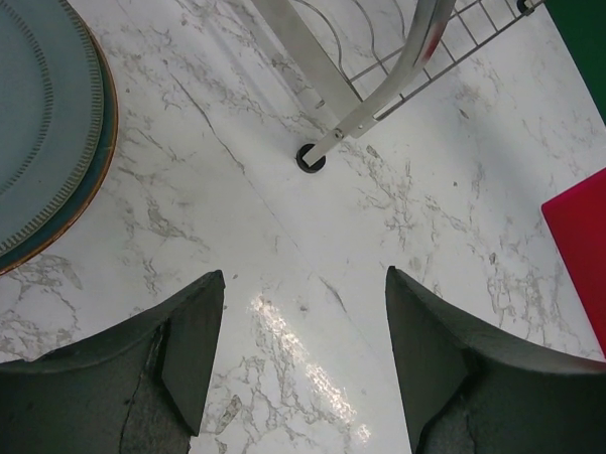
I need to know which is nearer the camera, point (105, 108) or point (462, 372). Point (462, 372).
Guess how far point (522, 118) is from the lens. 44.5 centimeters.
Please report the distance between the lens and point (172, 210). 27.6 centimeters.
Guess how far point (234, 364) is from the lens. 27.3 centimeters.
Which is closest to the camera between point (394, 220) and point (143, 148)? Point (143, 148).
How far apart are point (522, 118) and point (462, 372) in real space, point to point? 45.6 centimeters.
